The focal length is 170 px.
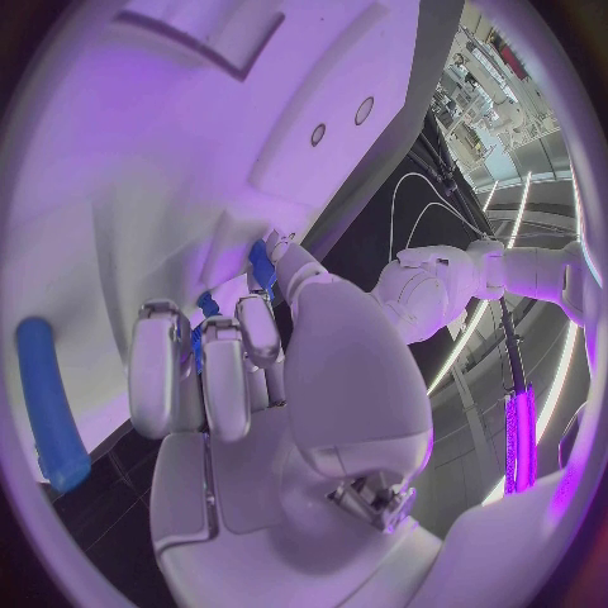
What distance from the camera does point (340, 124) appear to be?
0.095 metres

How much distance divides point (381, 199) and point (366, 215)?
0.086 m

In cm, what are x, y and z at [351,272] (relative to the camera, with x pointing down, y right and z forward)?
(-9.6, 21.0, 65.4)

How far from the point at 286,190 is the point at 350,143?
0.077 m

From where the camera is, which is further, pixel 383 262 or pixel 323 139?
pixel 383 262

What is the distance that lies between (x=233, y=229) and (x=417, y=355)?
1187mm

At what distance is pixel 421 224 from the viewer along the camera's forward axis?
55.8cm

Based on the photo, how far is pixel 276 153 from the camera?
0.081 meters

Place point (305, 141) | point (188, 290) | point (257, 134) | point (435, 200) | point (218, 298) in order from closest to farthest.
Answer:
point (257, 134)
point (305, 141)
point (188, 290)
point (218, 298)
point (435, 200)

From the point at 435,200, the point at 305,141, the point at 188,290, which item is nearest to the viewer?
the point at 305,141

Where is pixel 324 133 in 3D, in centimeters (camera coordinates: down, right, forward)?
(-9.2, 1.8, 9.3)

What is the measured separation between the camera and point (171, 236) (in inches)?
2.69

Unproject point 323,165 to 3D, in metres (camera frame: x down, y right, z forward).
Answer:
(-0.094, 0.022, 0.127)

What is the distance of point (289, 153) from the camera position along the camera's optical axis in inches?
3.46

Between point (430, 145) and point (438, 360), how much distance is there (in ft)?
3.370

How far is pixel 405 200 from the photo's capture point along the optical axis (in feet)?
1.828

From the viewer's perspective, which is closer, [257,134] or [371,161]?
[257,134]

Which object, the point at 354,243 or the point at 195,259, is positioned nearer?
the point at 195,259

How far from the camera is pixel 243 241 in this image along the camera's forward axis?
0.125 metres

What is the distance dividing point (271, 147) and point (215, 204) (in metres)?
0.039

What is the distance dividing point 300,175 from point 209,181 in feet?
0.239

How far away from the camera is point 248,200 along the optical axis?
99 mm

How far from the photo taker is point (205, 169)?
2.36 inches
